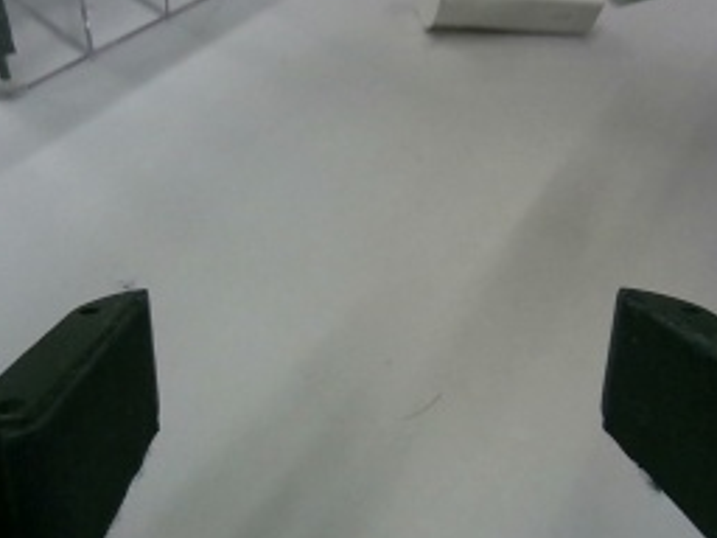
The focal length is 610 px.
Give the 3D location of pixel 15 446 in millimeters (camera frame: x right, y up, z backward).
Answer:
(-35, -18, -60)

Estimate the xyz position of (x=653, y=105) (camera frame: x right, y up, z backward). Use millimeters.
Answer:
(141, 78, -297)

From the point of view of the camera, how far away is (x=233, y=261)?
0.20 meters

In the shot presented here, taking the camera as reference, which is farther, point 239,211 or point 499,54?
point 499,54

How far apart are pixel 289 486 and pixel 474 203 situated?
0.425 feet

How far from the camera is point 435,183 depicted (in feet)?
0.79

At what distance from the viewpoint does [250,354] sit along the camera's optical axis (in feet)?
0.60

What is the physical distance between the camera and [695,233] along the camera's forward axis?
0.822ft

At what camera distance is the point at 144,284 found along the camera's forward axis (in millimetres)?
191

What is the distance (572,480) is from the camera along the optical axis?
0.18 meters

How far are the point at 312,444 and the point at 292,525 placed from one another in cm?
2.3

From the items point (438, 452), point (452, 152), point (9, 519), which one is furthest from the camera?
point (452, 152)

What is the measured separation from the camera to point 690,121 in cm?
29.5

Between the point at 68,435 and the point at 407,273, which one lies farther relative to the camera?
the point at 407,273

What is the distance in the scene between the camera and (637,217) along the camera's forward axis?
0.25 m

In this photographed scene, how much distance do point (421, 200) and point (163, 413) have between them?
0.401 ft

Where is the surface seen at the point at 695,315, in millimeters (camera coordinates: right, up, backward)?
(48, -7, -89)

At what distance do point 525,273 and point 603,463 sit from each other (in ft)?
0.23

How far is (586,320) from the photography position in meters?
0.21

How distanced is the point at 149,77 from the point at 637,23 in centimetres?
26.1

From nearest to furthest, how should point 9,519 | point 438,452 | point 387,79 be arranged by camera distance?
1. point 9,519
2. point 438,452
3. point 387,79

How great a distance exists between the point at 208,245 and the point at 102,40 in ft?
0.36
